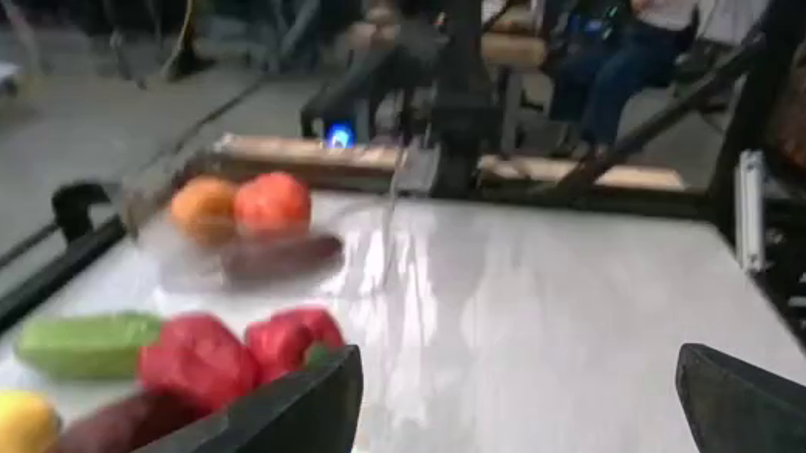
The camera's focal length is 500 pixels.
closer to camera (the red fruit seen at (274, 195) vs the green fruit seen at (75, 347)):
the green fruit
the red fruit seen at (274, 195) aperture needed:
8 cm
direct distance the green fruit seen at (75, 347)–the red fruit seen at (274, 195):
23 cm
